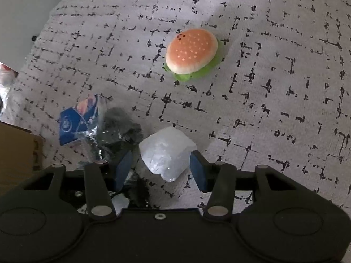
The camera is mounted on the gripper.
Question: How wide is the burger plush at (190, 53) where the fingers would close on it?
Answer: 56 millimetres

